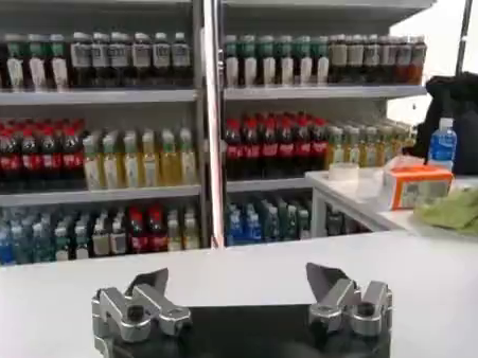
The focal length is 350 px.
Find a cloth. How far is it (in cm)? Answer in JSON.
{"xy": [471, 211], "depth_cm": 70.2}
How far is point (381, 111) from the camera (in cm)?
180.3
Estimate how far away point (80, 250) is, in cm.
137.0
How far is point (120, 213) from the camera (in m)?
1.49
